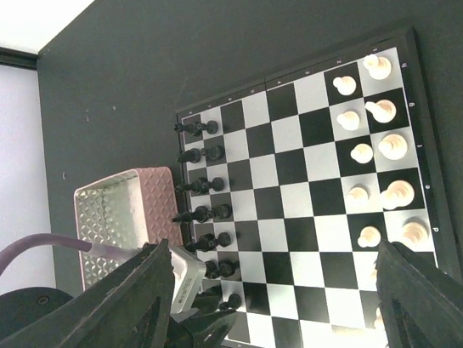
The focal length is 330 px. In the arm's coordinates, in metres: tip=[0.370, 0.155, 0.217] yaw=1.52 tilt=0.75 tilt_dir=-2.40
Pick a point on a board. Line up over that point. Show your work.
Board: at (305, 286)
Spot straight below the gripper: (411, 198)
Offset right in the image: about -0.096 m
Offset up in the image: about -0.087 m
Image right, in the arm's axes = (cos(yaw), sin(yaw)) = (cos(1.52), sin(1.52)) = (0.051, 0.999)
Image up, in the arm's axes = (-sin(yaw), cos(yaw)) = (-0.999, 0.051)
Move = offset right * image right + offset up * image up = -0.096 * (0.051, 0.999) + (-0.087) * (-0.999, 0.051) = (0.082, -0.100) m
New position = tip + move = (0.370, 0.155) + (0.082, -0.100) = (0.452, 0.055) m
Distance to move = sqrt(0.082^2 + (-0.100)^2) = 0.129 m
Lined up before moving (within 0.02 m)? 0.129 >= 0.02, so no
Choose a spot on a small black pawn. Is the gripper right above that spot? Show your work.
Small black pawn: at (192, 156)
Spot straight below the gripper: (411, 198)
Offset right in the image: about -0.233 m
Offset up in the image: about 0.035 m
Image right, in the arm's axes = (cos(yaw), sin(yaw)) = (cos(1.52), sin(1.52)) = (0.051, 0.999)
Image up, in the arm's axes = (-sin(yaw), cos(yaw)) = (-0.999, 0.051)
Move = offset right * image right + offset up * image up = -0.233 * (0.051, 0.999) + 0.035 * (-0.999, 0.051) = (-0.047, -0.231) m
New position = tip + move = (0.370, 0.155) + (-0.047, -0.231) = (0.323, -0.076) m
Distance to move = sqrt((-0.047)^2 + (-0.231)^2) = 0.236 m
Lined up (within 0.02 m)? 0.236 >= 0.02, so no
